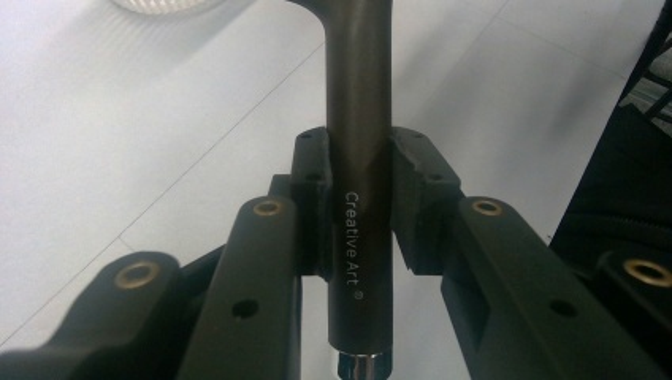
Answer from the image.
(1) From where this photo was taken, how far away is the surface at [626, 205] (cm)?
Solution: Somewhere near 20.4 cm.
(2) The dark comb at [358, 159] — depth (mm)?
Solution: 94 mm, roughly.
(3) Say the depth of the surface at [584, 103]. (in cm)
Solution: 24.4 cm from the camera.
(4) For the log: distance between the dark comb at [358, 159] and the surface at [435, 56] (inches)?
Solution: About 7.9 in.
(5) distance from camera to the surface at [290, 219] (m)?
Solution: Its depth is about 0.076 m.
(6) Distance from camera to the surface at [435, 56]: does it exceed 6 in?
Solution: yes
